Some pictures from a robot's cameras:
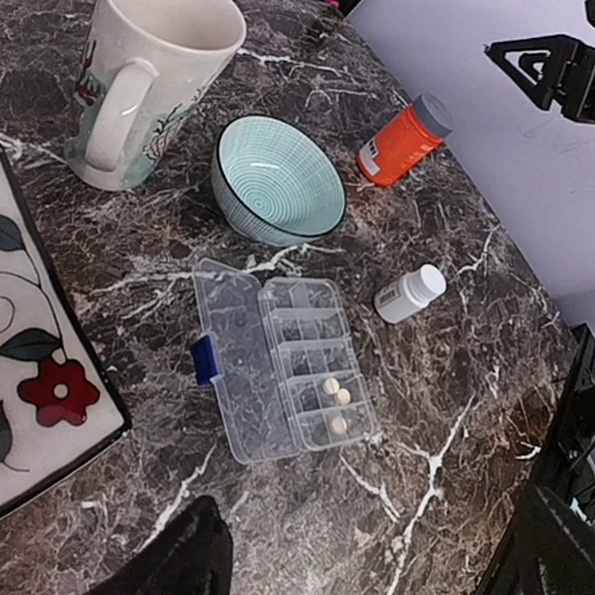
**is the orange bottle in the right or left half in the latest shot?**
right

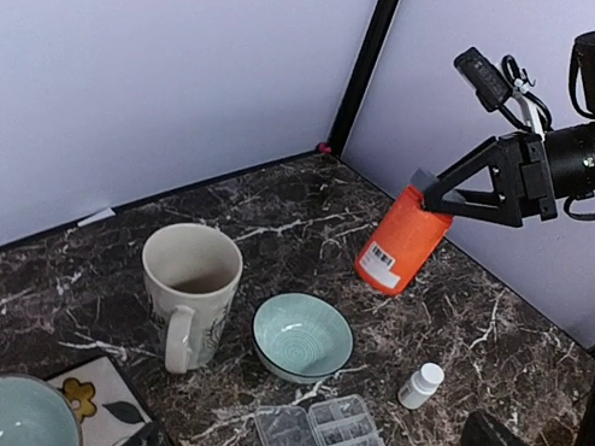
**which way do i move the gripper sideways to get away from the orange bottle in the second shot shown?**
left

